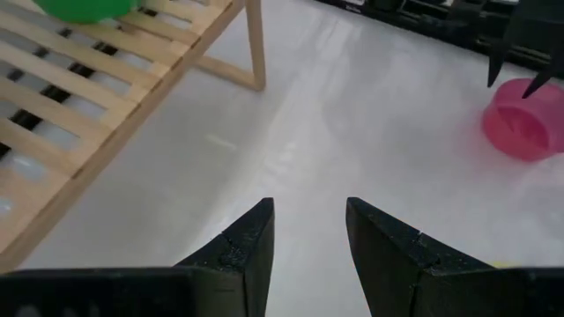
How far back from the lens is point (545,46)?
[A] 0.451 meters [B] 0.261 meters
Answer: [B] 0.261 meters
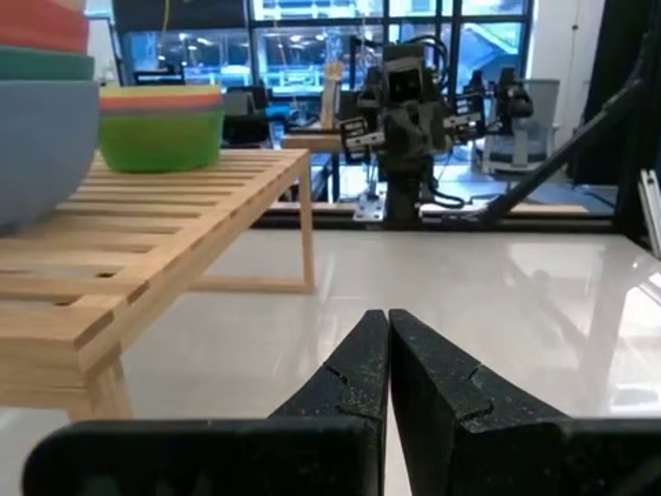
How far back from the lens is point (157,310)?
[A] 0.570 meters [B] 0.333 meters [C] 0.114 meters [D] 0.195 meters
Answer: [D] 0.195 meters
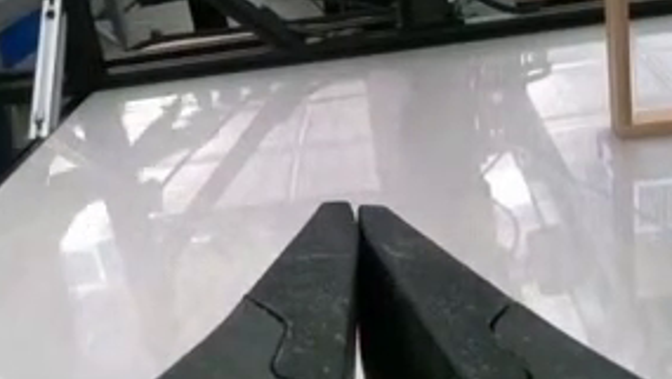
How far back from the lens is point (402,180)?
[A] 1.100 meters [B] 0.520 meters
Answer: [B] 0.520 meters
